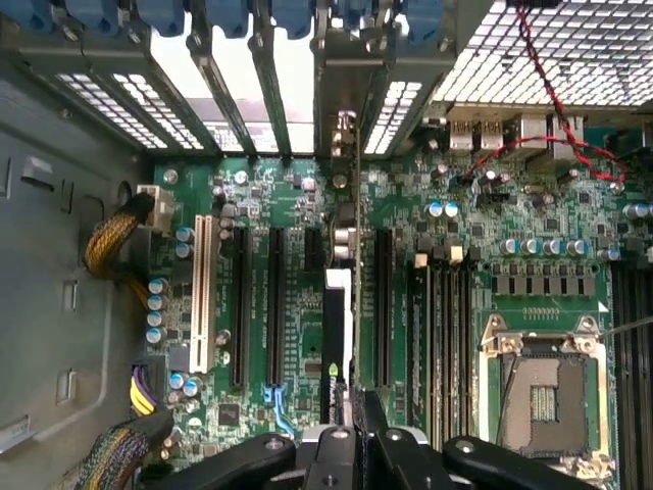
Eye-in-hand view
(1) Give me the range from the camera to the spot at pixel 309,38. (in cm)
Solution: 13.0
(2) Give me the range from the camera to the spot at pixel 302,262. (in cm)
Solution: 23.5
(3) Give me the range from the camera to the spot at pixel 424,208. (in cm)
Solution: 23.9
(4) Give me the range from the camera to the spot at pixel 191,193. (in cm)
Solution: 23.7
(5) Give me the range from the camera to the spot at pixel 235,142. (in cm)
Solution: 21.8
